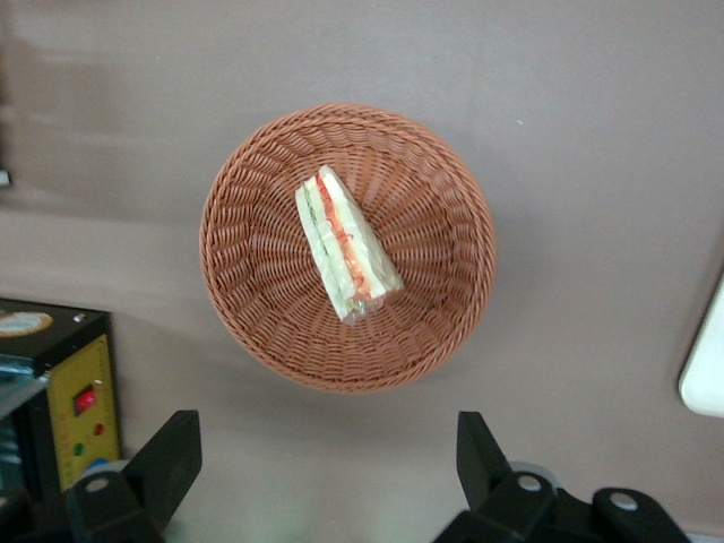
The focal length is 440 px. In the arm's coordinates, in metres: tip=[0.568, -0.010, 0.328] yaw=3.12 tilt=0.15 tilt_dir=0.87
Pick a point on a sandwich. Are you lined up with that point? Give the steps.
Sandwich: at (360, 277)
Where the gripper would land: (373, 268)
Offset right in the picture ≈ -0.010 m
Offset up in the picture ≈ -0.007 m
Picture right, in the arm's axes = (cos(yaw), sin(yaw)) = (cos(3.12), sin(3.12)) = (-1.000, 0.022)
Picture up, in the arm's axes = (-sin(yaw), cos(yaw)) = (-0.022, -1.000)
Move = offset right × picture right + offset up × picture up = -0.010 × (-1.000, 0.022) + (-0.007) × (-0.022, -1.000) = (0.010, 0.007) m
Target = tip + move = (0.568, -0.010) + (0.010, 0.007) = (0.578, -0.003) m
Distance to move = √(0.010² + 0.007²) = 0.012 m
Lined up (within 0.02 m)? 0.012 < 0.02, so yes
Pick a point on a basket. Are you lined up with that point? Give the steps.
Basket: at (413, 187)
Where the gripper would land: (373, 268)
Offset right in the picture ≈ 0.035 m
Offset up in the picture ≈ 0.059 m
Picture right, in the arm's axes = (cos(yaw), sin(yaw)) = (cos(3.12), sin(3.12)) = (-1.000, 0.022)
Picture up, in the arm's axes = (-sin(yaw), cos(yaw)) = (-0.022, -1.000)
Move = offset right × picture right + offset up × picture up = 0.035 × (-1.000, 0.022) + 0.059 × (-0.022, -1.000) = (-0.036, -0.058) m
Target = tip + move = (0.568, -0.010) + (-0.036, -0.058) = (0.532, -0.068) m
Distance to move = √((-0.036)² + (-0.058)²) = 0.068 m
Lined up (within 0.02 m)? 0.068 ≥ 0.02, so no
